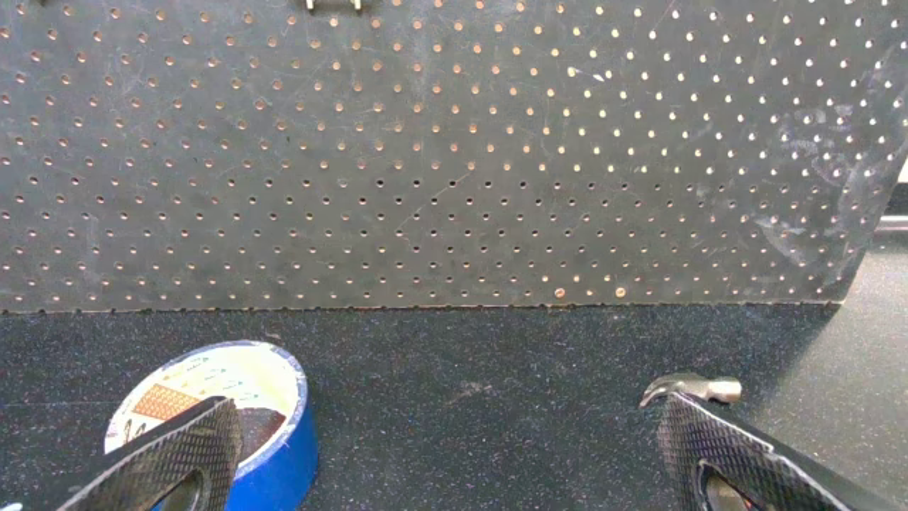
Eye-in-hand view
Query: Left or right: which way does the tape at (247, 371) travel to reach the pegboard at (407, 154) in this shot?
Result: right
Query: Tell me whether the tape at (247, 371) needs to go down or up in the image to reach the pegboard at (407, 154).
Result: up
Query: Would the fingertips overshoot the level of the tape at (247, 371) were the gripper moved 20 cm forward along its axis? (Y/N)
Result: Y
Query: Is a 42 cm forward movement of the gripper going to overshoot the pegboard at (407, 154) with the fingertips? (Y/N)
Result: Y
